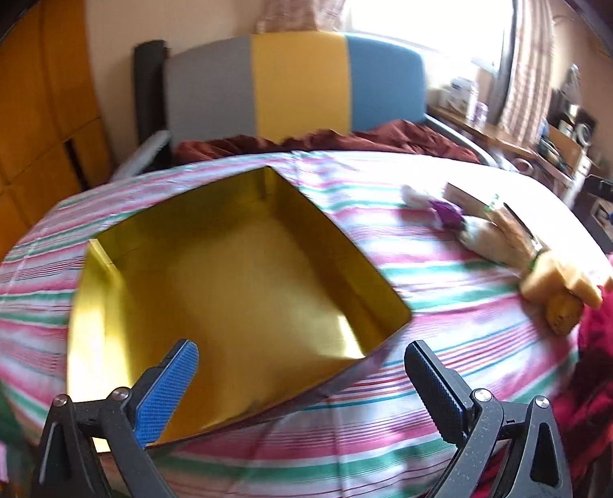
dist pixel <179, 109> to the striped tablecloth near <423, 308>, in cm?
106.4 cm
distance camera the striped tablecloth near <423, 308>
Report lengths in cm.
22.1 cm
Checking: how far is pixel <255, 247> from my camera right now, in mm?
287 mm
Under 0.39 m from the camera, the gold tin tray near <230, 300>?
yes
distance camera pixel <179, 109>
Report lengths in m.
0.801 m
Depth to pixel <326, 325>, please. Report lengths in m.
0.215 m
